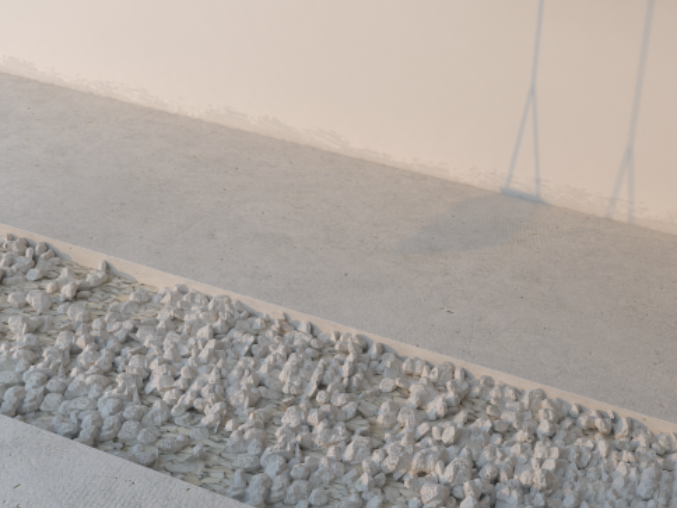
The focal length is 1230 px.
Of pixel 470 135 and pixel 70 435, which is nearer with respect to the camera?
pixel 70 435

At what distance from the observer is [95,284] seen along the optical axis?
11.2 feet

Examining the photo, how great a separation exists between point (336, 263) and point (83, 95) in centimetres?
169

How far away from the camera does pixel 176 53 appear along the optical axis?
451 centimetres

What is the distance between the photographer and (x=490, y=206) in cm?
390

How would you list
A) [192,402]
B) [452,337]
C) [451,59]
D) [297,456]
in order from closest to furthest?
[297,456] < [192,402] < [452,337] < [451,59]

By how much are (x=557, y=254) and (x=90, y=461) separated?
164 cm

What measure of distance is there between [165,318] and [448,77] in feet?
4.25

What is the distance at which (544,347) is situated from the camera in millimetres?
3050

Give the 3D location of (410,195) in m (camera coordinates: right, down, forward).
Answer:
(0.23, -0.18, 3.96)

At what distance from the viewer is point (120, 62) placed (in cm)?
465

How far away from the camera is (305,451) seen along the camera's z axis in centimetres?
270

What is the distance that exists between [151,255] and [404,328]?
0.79 m

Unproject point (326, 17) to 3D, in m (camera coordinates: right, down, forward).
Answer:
(-0.03, -0.76, 4.13)

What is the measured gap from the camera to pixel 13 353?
3.03 metres

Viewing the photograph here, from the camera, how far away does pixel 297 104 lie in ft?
14.2

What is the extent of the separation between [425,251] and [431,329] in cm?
49

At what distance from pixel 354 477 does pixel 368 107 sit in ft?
6.04

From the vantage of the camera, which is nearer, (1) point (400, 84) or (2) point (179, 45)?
(1) point (400, 84)

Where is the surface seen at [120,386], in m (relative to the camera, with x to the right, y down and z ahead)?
(-0.50, 0.31, 2.87)

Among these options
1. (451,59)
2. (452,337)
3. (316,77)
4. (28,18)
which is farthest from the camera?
(28,18)

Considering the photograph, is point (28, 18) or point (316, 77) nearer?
point (316, 77)

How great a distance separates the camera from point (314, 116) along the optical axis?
4291 mm
